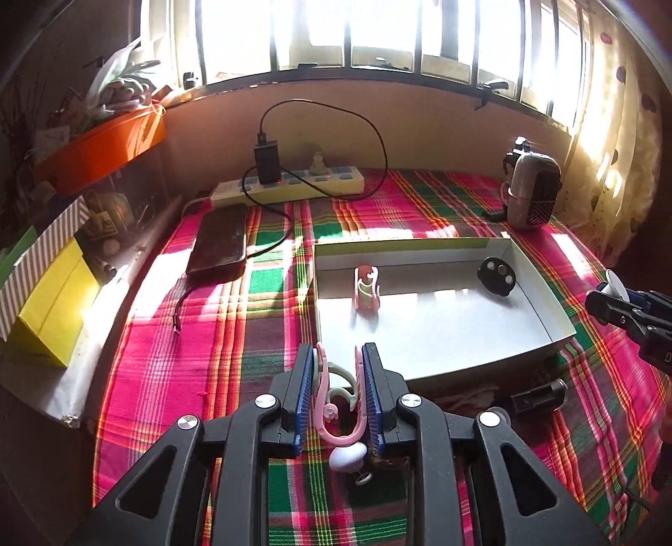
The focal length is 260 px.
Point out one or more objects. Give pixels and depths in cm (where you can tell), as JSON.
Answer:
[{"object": "pink clip", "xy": [336, 403]}, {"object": "single shallow white cardboard tray", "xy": [542, 312], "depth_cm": 21.3}]

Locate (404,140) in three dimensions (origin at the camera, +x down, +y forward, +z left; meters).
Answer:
(-0.301, 0.462, -0.142)

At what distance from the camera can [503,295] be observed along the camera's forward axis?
0.771 ft

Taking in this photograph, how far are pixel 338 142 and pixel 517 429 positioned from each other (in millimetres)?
526

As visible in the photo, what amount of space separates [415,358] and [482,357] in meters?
0.064

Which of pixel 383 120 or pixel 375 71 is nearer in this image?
pixel 375 71

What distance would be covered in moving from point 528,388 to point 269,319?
9.61 inches

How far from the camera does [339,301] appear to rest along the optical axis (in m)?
0.241

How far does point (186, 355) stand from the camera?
0.201 metres

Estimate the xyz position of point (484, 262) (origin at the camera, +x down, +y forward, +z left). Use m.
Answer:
(-0.025, 0.250, -0.164)

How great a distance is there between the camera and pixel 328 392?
10.7 centimetres

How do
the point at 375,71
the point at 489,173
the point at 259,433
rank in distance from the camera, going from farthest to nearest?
the point at 489,173
the point at 375,71
the point at 259,433

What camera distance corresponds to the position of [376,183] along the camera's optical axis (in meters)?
0.443

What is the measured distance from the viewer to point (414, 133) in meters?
0.452

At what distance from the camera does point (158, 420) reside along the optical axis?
0.506ft

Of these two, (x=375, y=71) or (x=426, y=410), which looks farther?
(x=375, y=71)

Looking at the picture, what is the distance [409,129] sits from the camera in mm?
447

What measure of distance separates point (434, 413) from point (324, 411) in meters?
0.049
